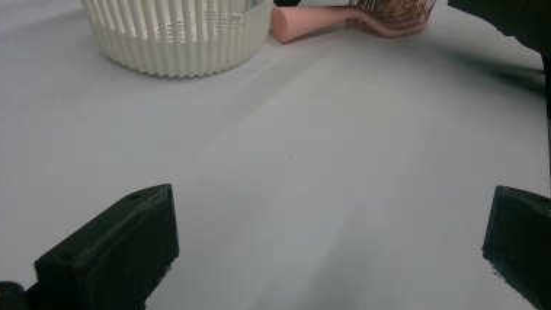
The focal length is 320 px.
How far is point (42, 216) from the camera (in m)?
0.155
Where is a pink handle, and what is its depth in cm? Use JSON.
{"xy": [294, 21], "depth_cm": 30.4}
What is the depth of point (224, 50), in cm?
23.8
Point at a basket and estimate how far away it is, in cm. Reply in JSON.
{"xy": [166, 41], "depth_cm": 21.2}
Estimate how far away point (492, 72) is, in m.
0.353
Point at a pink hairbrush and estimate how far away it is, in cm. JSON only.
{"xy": [391, 18], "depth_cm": 35.9}
